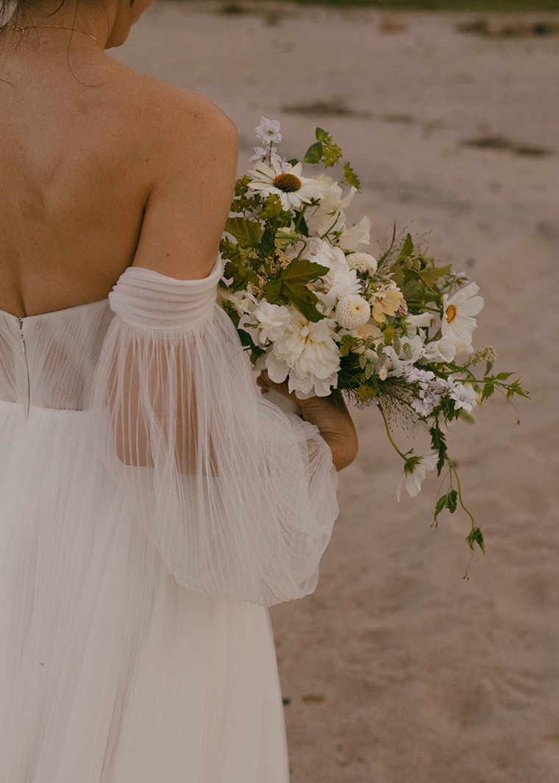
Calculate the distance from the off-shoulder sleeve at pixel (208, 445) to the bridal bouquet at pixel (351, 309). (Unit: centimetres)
~19.8 centimetres
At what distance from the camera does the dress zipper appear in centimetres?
~116.5 centimetres
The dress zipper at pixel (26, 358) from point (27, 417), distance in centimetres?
~6.7 centimetres
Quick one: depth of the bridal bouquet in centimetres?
~117.0 centimetres
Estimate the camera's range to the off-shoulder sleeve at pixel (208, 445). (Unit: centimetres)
~113.0 centimetres
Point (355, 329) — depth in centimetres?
~119.8 centimetres
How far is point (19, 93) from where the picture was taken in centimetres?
~103.4 centimetres
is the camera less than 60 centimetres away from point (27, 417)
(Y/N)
N
